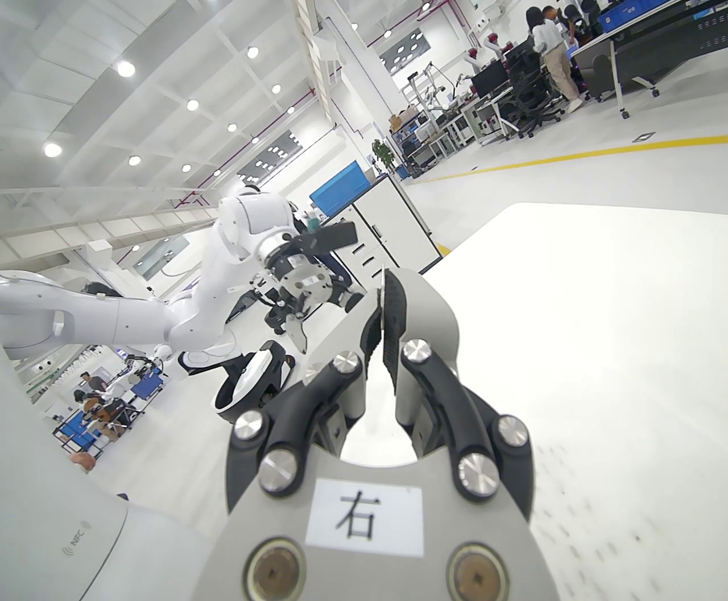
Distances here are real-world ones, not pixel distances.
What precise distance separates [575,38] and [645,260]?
465.0 cm

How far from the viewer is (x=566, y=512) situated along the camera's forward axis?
0.190 meters

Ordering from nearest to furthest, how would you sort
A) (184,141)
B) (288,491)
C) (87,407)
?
(288,491), (87,407), (184,141)

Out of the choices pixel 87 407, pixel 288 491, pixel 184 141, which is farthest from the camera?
pixel 184 141

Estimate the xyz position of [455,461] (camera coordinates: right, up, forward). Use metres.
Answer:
(0.023, -0.047, 0.068)

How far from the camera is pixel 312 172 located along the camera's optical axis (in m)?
6.632

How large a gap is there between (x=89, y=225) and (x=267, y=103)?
4.377 metres

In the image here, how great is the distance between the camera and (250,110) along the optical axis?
5694mm

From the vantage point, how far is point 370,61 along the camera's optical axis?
5534 mm

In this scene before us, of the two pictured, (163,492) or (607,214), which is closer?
(607,214)

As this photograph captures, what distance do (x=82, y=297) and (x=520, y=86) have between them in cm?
520.7

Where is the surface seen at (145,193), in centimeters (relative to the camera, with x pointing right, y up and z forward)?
(-472.1, 186.8, 552.9)

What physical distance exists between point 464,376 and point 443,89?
7.169 metres

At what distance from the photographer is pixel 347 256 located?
2223mm

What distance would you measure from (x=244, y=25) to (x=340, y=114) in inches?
111.06

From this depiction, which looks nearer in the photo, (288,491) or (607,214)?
(288,491)

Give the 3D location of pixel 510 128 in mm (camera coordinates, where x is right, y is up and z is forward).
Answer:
(2387, 2515, 4390)

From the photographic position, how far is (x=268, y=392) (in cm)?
200.0

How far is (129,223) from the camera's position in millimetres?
5554

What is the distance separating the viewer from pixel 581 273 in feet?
1.191

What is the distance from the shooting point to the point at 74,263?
462.2cm

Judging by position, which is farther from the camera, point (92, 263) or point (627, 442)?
point (92, 263)

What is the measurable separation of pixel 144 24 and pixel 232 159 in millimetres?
3707
